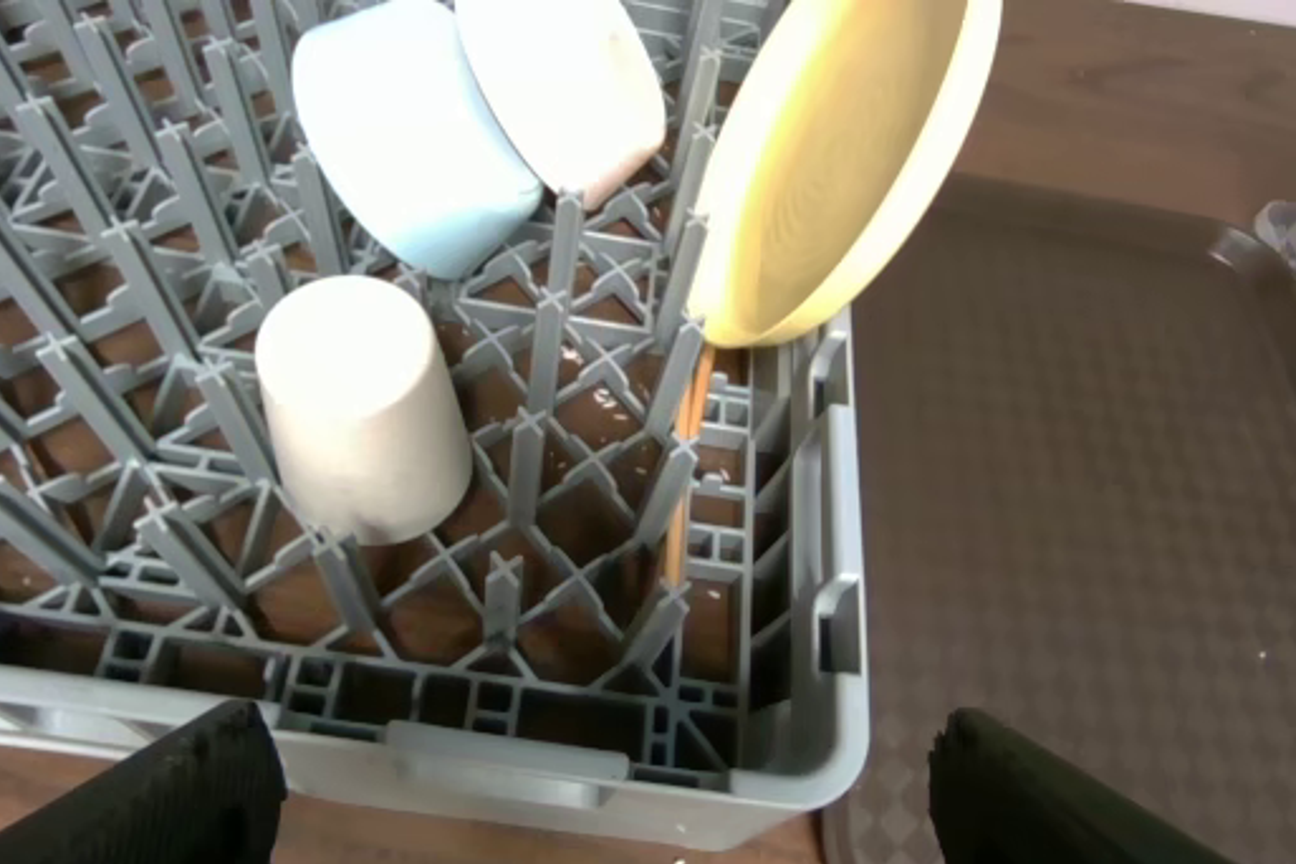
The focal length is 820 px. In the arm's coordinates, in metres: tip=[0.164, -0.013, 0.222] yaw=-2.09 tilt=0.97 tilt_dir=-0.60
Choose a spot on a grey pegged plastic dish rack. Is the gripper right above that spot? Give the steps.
Grey pegged plastic dish rack: pixel (61, 579)
Spot straight below the gripper: (515, 857)
Error right in the picture ≈ -0.172 m
Error up in the picture ≈ 0.085 m
Picture right, in the arm's axes = (cos(yaw), sin(yaw)) = (cos(-2.09), sin(-2.09)) = (-0.496, -0.868)
Picture up, in the arm's axes = (-sin(yaw), cos(yaw)) = (0.868, -0.496)
Move = error right × picture right + error up × picture up = -0.172 × (-0.496, -0.868) + 0.085 × (0.868, -0.496) = (0.159, 0.107) m
Target = tip + move = (0.164, -0.013) + (0.159, 0.107) = (0.323, 0.094) m
Length of the move = √(0.159² + 0.107²) = 0.192 m
Lined up (within 0.02 m)? 0.192 ≥ 0.02, so no
